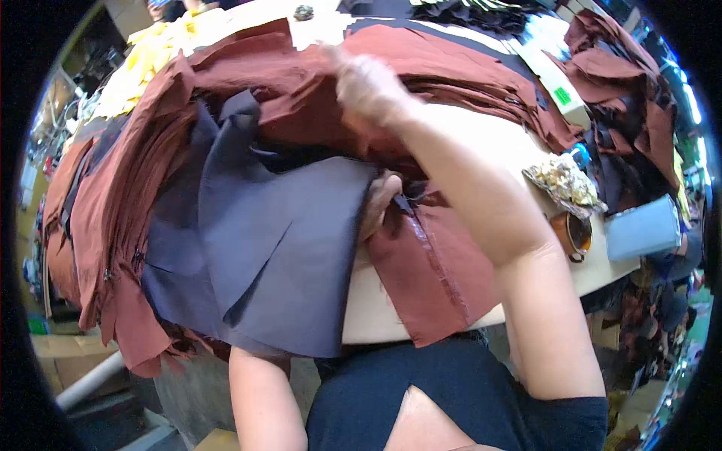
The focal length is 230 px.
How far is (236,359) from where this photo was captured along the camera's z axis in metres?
0.215

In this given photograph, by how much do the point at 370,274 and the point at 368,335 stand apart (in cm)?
8.4

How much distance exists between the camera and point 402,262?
0.307m

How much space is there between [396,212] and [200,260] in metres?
0.282

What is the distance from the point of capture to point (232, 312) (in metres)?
0.235

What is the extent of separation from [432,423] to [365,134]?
0.326m

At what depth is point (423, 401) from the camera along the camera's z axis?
19.1cm

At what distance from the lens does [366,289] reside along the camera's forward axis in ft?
0.989

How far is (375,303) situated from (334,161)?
19.3cm

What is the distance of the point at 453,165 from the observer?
18.5cm

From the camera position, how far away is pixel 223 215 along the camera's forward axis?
26.0 cm

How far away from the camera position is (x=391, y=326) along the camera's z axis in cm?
29.3

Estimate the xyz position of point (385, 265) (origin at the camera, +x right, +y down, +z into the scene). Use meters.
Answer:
(0.021, 0.038, 0.308)

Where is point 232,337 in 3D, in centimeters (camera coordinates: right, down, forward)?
(-16.9, 12.5, 22.7)

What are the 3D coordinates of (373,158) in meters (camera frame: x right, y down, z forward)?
(0.005, -0.106, 0.301)

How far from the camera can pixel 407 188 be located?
1.032ft
